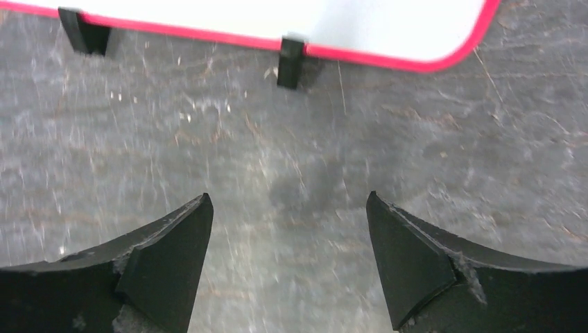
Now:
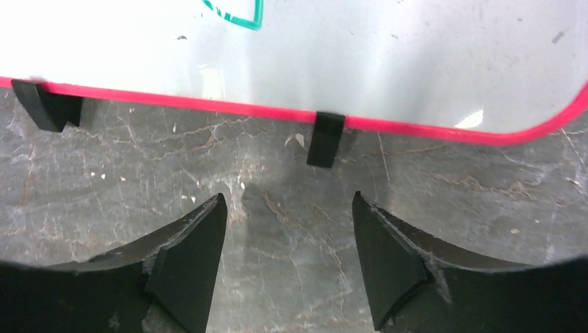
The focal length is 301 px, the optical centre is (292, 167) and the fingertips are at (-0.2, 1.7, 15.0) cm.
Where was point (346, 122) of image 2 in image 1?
[305, 49]
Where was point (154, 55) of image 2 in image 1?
out of view
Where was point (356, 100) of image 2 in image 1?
[311, 27]
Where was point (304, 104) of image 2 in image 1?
[272, 32]
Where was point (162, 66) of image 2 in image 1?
out of view
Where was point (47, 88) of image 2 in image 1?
[84, 18]
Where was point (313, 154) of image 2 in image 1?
[280, 76]
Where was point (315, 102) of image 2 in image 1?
[281, 29]
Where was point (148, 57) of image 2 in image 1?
out of view
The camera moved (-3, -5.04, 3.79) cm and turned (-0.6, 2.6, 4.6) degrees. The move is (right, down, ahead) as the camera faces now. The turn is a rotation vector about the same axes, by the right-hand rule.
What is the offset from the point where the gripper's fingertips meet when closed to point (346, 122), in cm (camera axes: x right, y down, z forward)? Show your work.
Same point in image 1: (305, 49)
Lens distortion: small
Without the rotation = (305, 49) rotated by (0.6, -2.6, -4.6) degrees = (282, 45)
Shift in y = 45 - 122 = -77 px
Pixels from centre = 45 - 167 = -122 px
Depth = (focal length * move down - pixels from centre * move ahead) / shift = (301 * (-5.04) - (-122) * 3.79) / (-77) = (-1517.04 - (-462.38)) / (-77) = -1054.66 / (-77) = 13.7 cm
Right of the camera = (x - centre x) * depth / focal length = (346 - 292) * 13.7 / 301 = 2.5 cm
Down from the camera = (y - centre y) * depth / focal length = (122 - 167) * 13.7 / 301 = -2.0 cm
From the fingertips = (right, down, depth) - fingertips = (2.5, -2.0, 13.7) - (-0.2, 1.7, 15.0) = (2.7, -3.7, -1.3) cm
Between the fingers? no
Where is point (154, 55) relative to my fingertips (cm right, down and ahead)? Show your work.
Same point in image 1: out of view, so can't triangulate
Depth: about 13.4 cm
Right of the camera = (x - centre x) * depth / focal length = (154 - 292) * 13.4 / 301 = -6.1 cm
Down from the camera = (y - centre y) * depth / focal length = (55 - 167) * 13.4 / 301 = -5.0 cm
From the fingertips = (right, down, depth) - fingertips = (-6.1, -5.0, 13.4) - (-0.2, 1.7, 15.0) = (-5.9, -6.7, -1.6) cm
Between the fingers? no
